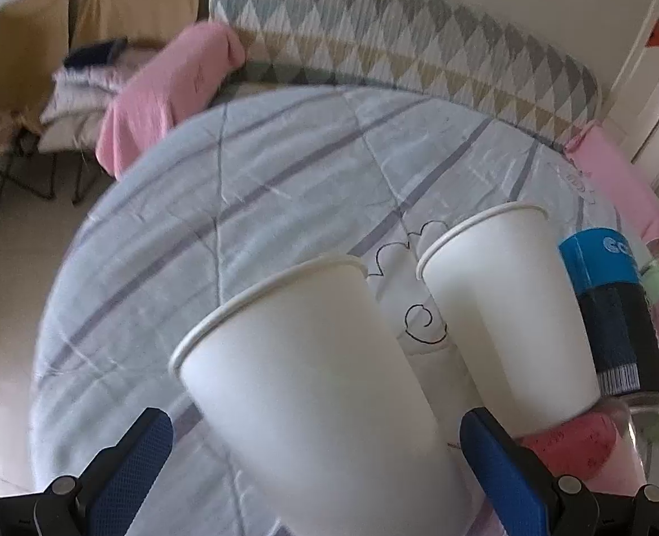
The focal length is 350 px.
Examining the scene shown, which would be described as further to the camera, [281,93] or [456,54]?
[456,54]

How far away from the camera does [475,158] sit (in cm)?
27.7

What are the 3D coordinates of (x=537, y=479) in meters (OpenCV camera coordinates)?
(0.052, 0.049, 0.062)

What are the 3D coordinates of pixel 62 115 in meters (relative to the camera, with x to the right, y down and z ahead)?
(-0.844, -0.531, 0.798)

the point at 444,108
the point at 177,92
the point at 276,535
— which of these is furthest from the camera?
the point at 177,92

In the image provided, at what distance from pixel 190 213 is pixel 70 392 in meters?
0.114

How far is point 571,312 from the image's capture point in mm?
118

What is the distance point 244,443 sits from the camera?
8.1 cm

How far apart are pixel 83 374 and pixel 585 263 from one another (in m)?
0.266

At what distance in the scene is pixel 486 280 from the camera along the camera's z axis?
4.96 inches

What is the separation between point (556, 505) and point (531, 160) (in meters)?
0.343

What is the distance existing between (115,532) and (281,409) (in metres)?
0.056

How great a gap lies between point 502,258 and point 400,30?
1173mm

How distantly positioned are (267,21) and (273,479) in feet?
3.997

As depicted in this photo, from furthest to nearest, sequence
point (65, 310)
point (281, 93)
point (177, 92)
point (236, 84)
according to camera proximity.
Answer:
point (236, 84), point (177, 92), point (281, 93), point (65, 310)

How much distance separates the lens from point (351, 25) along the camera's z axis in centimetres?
94.7

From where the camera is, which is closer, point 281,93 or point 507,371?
point 507,371

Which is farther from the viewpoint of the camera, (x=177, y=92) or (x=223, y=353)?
(x=177, y=92)

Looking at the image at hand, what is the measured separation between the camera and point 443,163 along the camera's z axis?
25.9cm

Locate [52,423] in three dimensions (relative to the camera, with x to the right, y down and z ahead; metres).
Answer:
(-0.122, 0.064, 0.105)

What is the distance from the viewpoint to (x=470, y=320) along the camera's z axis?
13.1 cm

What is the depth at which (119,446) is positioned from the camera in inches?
2.87

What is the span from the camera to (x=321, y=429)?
0.251ft
